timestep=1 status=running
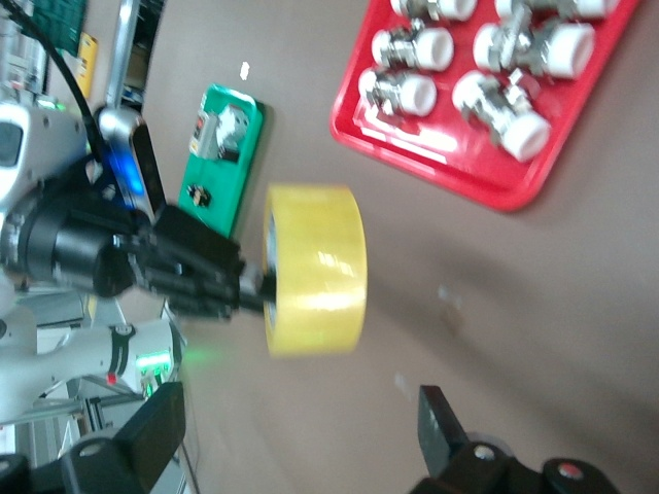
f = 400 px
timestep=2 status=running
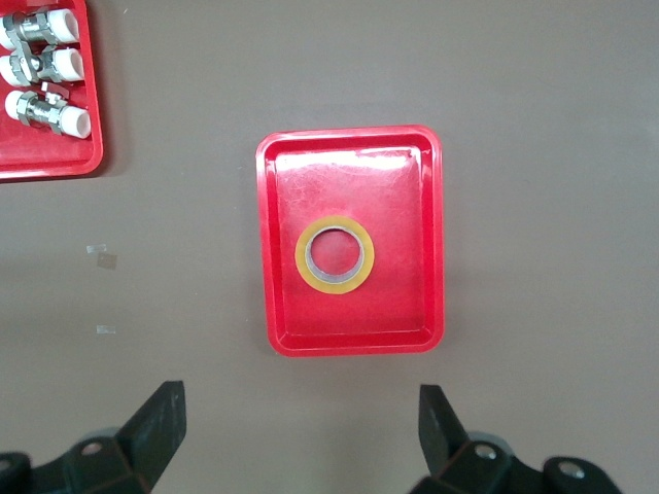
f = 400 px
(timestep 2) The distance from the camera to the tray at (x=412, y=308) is 24.3 inches.
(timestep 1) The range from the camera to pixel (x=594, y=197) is 14.0 inches.
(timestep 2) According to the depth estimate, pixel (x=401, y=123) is 23.0 inches from the camera.
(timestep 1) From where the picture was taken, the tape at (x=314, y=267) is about 10.7 inches away.
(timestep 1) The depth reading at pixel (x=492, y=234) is 16.7 inches.
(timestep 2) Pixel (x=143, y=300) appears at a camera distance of 24.7 inches.
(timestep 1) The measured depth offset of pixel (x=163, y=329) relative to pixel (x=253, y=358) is 10.5 inches.
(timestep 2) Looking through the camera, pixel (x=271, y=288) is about 23.2 inches away.
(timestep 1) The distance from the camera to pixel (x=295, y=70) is 28.3 inches.
